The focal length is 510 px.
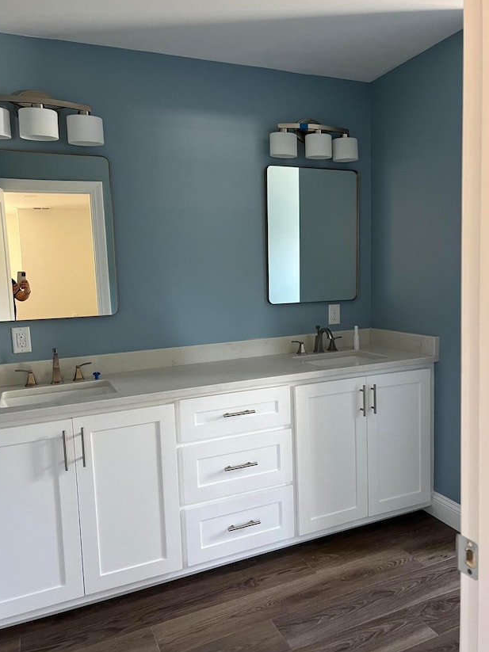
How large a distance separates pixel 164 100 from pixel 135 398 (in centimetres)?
152

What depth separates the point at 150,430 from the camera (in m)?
2.12

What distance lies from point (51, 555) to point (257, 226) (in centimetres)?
186

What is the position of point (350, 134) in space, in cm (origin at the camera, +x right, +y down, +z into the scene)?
(63, -114, 305)

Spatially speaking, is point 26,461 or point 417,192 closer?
point 26,461

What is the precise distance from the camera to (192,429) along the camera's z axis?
220 cm

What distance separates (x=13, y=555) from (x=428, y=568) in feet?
5.78

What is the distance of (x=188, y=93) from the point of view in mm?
2631

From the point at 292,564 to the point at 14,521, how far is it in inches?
49.0

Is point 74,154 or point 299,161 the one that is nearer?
point 74,154

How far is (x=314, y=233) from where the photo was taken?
2.99m

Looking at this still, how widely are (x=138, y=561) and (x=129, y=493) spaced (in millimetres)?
297

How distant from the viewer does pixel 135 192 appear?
2.57 metres

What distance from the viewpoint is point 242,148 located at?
2775mm

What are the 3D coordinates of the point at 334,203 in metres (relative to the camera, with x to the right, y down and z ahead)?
(0.54, -0.73, 3.03)

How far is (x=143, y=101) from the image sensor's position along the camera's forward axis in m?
2.55

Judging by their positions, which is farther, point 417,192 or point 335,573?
point 417,192

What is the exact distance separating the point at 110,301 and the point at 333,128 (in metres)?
1.55

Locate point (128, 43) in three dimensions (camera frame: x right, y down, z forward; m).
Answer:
(-0.55, -1.35, 2.44)

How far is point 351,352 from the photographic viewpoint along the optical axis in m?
2.97

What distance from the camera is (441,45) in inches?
100

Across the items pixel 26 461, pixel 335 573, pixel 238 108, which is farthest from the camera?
pixel 238 108

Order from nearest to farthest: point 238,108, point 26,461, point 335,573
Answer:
1. point 26,461
2. point 335,573
3. point 238,108
